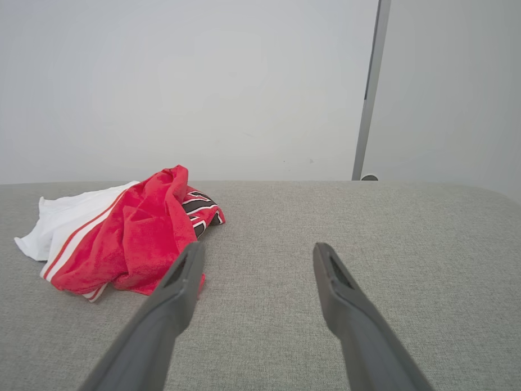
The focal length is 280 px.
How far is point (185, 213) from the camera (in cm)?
26.2
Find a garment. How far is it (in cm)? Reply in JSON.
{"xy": [112, 234], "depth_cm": 25.5}
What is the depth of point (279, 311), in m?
0.234
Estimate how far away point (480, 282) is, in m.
0.253
